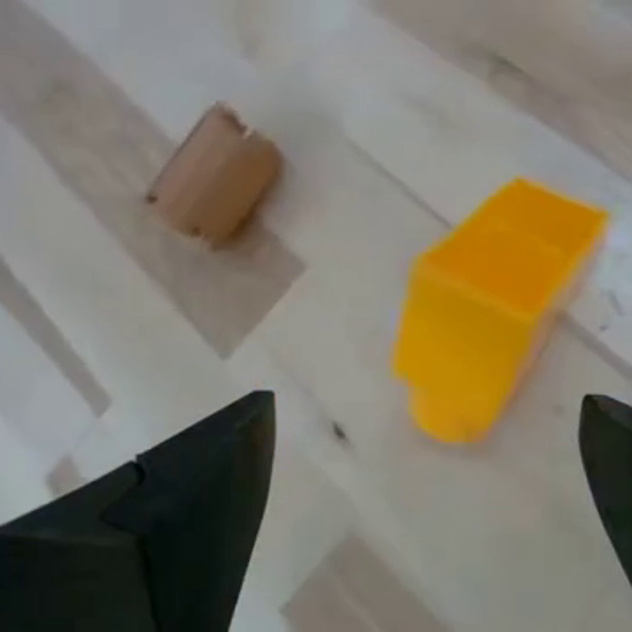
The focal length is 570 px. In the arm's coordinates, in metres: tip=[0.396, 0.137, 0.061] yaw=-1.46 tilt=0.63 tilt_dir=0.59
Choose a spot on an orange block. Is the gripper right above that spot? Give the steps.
Orange block: pixel (490, 301)
Going straight down, the gripper lands at: (473, 419)
Offset right in the picture ~ 0.009 m
Offset up in the picture ~ 0.027 m
Picture right, in the arm's axes = (cos(yaw), sin(yaw)) = (cos(-1.46), sin(-1.46)) = (0.111, -0.994)
Picture up, in the arm's axes = (-sin(yaw), cos(yaw)) = (0.994, 0.111)
Move = offset right * picture right + offset up * picture up = 0.009 * (0.111, -0.994) + 0.027 * (0.994, 0.111) = (0.028, -0.006) m
Target = tip + move = (0.396, 0.137) + (0.028, -0.006) = (0.424, 0.131) m
Length of the move = sqrt(0.028**2 + (-0.006)**2) = 0.029 m
Lined up (within 0.02 m)? 0.029 >= 0.02, so no
